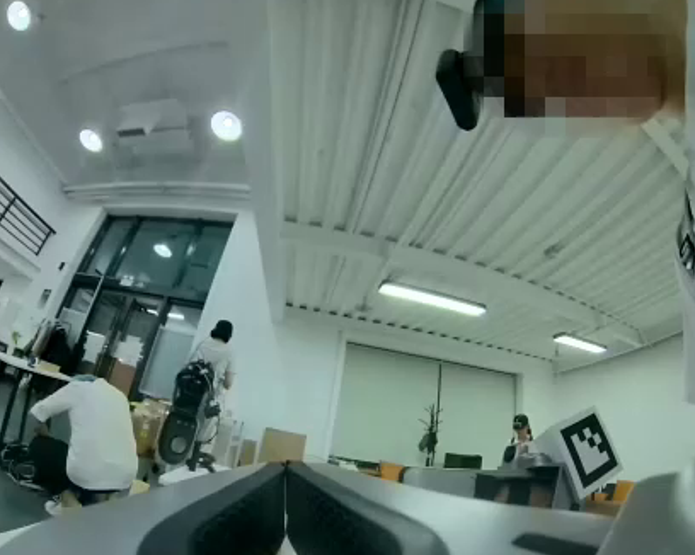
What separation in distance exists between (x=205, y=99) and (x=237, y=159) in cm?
123.8

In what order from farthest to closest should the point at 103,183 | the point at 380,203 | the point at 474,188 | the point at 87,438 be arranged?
the point at 103,183, the point at 380,203, the point at 474,188, the point at 87,438

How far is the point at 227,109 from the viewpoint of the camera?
3838mm

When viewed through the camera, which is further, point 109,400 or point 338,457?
point 338,457

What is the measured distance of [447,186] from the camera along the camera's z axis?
76.27 inches

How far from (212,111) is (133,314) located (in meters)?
3.908

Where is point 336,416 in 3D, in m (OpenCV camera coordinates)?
(-0.095, 1.984, 3.378)

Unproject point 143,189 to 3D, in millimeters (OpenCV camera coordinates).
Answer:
(-4129, -2101, 4415)

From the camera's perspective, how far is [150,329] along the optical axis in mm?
3578

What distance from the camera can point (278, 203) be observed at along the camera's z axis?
1.982 meters

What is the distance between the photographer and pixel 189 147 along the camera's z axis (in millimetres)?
4262

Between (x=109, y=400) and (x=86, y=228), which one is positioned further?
(x=86, y=228)

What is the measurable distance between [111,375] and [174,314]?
161.4 centimetres

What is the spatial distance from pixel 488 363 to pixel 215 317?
472.6cm

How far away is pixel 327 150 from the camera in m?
1.798

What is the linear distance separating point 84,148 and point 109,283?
3155 millimetres

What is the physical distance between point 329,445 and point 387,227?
2867 mm

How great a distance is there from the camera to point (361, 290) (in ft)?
10.868

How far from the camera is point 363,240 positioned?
2490 mm

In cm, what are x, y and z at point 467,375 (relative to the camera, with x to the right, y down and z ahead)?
(214.3, 159.7, 423.1)

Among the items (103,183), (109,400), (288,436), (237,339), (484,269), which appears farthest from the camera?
(103,183)

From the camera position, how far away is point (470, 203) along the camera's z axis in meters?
2.005

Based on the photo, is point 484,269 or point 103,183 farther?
point 103,183
